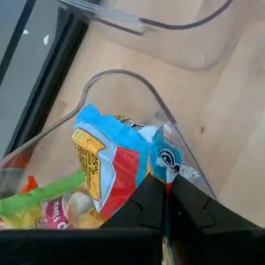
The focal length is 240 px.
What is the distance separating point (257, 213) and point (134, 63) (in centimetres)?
18.7

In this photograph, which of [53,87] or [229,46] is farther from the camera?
[53,87]

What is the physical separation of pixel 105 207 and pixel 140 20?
0.681 feet

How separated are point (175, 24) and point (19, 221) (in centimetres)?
23.5

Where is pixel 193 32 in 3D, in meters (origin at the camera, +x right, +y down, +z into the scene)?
(0.060, -0.099, 0.234)

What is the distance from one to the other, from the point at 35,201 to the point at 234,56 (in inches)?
8.73

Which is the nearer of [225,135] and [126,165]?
[126,165]

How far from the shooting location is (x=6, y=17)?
153.0 centimetres

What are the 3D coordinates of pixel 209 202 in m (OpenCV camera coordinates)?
(0.023, 0.021, 0.071)

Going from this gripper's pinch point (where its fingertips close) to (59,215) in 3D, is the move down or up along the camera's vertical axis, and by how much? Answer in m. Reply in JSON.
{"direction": "down", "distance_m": 0.047}

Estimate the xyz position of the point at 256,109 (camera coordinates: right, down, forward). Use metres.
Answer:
(0.111, -0.021, 0.210)

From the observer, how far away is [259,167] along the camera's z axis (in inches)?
8.12

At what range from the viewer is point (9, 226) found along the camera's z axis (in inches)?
7.90

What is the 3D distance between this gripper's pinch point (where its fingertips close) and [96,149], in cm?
4.2

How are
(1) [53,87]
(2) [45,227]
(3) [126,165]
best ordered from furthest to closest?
(1) [53,87] → (2) [45,227] → (3) [126,165]

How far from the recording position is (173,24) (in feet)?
0.793

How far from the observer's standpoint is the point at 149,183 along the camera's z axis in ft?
0.285

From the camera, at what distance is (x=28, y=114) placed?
281 mm

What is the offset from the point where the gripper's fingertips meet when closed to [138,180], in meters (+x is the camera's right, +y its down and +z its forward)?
(-0.009, 0.003, 0.005)

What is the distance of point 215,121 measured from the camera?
222mm

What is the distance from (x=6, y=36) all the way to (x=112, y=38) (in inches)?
61.29

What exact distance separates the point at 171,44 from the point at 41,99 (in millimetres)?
157

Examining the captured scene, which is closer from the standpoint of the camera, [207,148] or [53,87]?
[207,148]

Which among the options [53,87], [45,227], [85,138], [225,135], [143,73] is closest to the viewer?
[85,138]

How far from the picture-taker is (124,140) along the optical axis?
124 millimetres

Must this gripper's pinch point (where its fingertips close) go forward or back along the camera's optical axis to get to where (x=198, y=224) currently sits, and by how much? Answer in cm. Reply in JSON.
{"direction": "back", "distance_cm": 5.0}

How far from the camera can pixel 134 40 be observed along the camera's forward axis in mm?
256
